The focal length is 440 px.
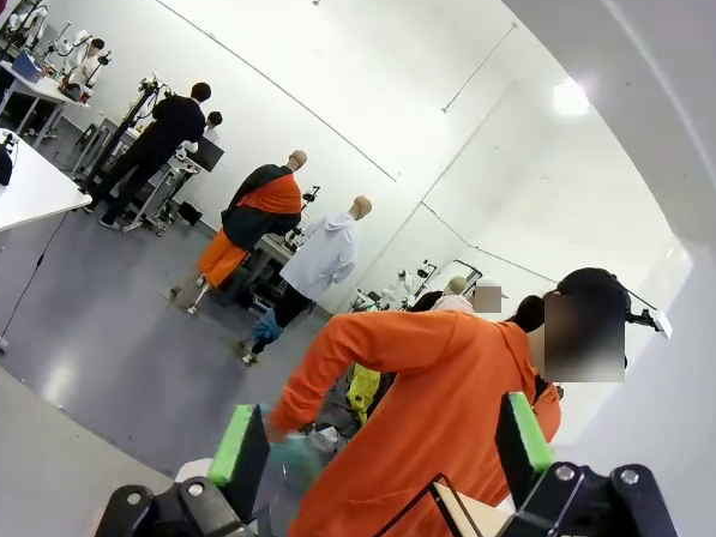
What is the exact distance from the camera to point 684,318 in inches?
75.67

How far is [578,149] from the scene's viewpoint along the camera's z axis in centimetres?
529.7

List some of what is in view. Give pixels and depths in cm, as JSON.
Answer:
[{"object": "shelf", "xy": [470, 525], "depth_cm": 52.3}]

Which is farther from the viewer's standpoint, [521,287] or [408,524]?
[521,287]

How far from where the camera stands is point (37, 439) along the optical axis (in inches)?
52.00

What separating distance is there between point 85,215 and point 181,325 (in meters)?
1.562

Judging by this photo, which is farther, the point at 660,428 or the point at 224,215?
the point at 224,215

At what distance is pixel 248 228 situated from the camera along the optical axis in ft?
11.409

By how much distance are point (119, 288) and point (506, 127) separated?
5.671 metres

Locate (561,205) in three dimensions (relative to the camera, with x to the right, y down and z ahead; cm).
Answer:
(257.9, -80.2, 505.5)

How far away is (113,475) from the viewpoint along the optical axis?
149.1 cm

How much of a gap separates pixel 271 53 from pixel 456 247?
12.995 ft

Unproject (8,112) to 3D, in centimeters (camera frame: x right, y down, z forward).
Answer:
(-392.8, -180.0, 353.2)

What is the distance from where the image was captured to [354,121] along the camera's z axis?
5.892 m

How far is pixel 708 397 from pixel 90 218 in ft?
17.517

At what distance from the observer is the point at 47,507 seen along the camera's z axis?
42.96 inches

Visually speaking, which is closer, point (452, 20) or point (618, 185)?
point (618, 185)

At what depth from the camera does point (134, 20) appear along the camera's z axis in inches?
202.78
